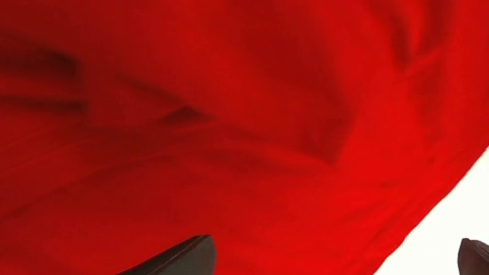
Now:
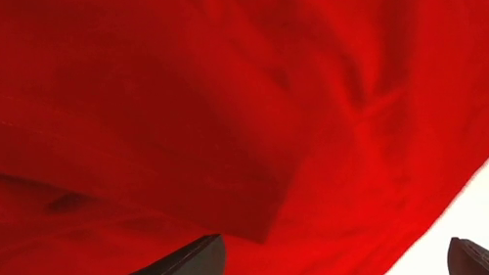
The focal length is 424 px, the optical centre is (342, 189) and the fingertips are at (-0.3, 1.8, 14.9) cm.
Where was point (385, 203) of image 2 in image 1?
[418, 158]
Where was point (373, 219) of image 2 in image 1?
[406, 173]
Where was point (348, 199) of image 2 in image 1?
[388, 151]
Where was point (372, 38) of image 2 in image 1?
[417, 3]
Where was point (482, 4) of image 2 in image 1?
out of view
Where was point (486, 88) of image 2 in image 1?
out of view
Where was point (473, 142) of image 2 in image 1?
out of view
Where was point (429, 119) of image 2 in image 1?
[459, 83]
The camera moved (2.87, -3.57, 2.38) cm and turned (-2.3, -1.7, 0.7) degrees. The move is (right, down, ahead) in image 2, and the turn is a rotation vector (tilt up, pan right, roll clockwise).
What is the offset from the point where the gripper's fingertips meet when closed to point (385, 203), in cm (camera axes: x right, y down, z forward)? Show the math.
In image 1: (418, 158)
Lens distortion: small
With the camera's turn undone = (418, 158) rotated by (2.3, 1.7, -0.7) degrees = (431, 140)
Shift in y = 140 − 203 = -63 px
Pixels from centre = 140 − 189 = -49 px
Depth = (focal length × move down − pixels from centre × move ahead) ÷ shift = (424 × (-3.57) − (-49) × 2.38) ÷ (-63) = (-1513.68 − (-116.62)) ÷ (-63) = -1397.06 ÷ (-63) = 22.2 cm
Right of the camera = (x − centre x) × depth ÷ focal length = (385 − 342) × 22.2 ÷ 424 = 2.3 cm
Down from the camera = (y − centre y) × depth ÷ focal length = (203 − 189) × 22.2 ÷ 424 = 0.7 cm
Offset = (right, down, depth) − fingertips = (2.3, 0.7, 22.2) − (-0.3, 1.8, 14.9) = (2.6, -1.1, 7.3) cm
Between the fingers? no
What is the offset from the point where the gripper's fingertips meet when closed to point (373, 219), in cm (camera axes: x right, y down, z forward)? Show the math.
In image 1: (406, 173)
Lens distortion: small
With the camera's turn undone = (406, 173) rotated by (2.3, 1.7, -0.7) degrees = (419, 155)
Shift in y = 155 − 219 = -64 px
Pixels from centre = 155 − 189 = -34 px
Depth = (focal length × move down − pixels from centre × move ahead) ÷ shift = (424 × (-3.57) − (-34) × 2.38) ÷ (-64) = (-1513.68 − (-80.92)) ÷ (-64) = -1432.76 ÷ (-64) = 22.4 cm
Right of the camera = (x − centre x) × depth ÷ focal length = (373 − 342) × 22.4 ÷ 424 = 1.6 cm
Down from the camera = (y − centre y) × depth ÷ focal length = (219 − 189) × 22.4 ÷ 424 = 1.6 cm
Offset = (right, down, depth) − fingertips = (1.6, 1.6, 22.4) − (-0.3, 1.8, 14.9) = (1.9, -0.2, 7.5) cm
Between the fingers? no
